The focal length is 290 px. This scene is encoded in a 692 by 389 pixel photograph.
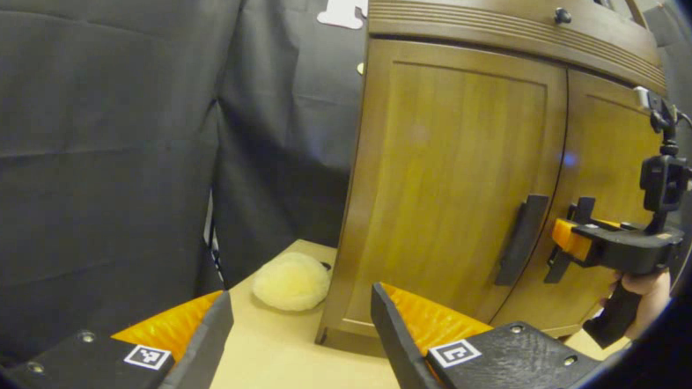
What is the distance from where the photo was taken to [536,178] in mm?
273

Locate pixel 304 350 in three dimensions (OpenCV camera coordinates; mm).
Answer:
(-62, 345, 461)

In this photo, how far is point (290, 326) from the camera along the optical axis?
52.0 centimetres

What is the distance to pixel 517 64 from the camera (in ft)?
0.778

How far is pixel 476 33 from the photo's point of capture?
23.2cm

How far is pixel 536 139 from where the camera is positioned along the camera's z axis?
0.854 feet

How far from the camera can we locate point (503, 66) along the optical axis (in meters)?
0.242

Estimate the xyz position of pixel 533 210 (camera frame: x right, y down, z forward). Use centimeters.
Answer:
(21.7, 3.1, 27.2)

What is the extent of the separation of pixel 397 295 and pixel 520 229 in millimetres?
225

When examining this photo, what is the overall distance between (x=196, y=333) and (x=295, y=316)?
0.517 m

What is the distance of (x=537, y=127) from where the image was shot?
10.06 inches

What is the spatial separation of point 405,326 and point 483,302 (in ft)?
1.007

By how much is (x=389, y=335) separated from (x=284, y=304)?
500 mm

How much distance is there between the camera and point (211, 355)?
0.316ft

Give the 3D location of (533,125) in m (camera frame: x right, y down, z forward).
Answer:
(0.213, -0.074, 0.256)

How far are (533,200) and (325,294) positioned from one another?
1.443 feet

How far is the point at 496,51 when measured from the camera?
23.9 cm
